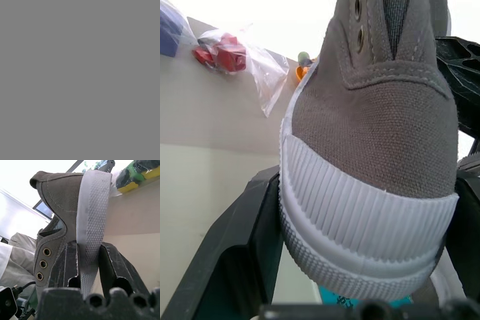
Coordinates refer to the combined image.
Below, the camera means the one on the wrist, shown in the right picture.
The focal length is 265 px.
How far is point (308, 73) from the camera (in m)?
0.101
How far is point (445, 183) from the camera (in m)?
0.066
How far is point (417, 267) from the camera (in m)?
0.068
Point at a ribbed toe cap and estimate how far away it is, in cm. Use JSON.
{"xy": [369, 219], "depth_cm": 6.1}
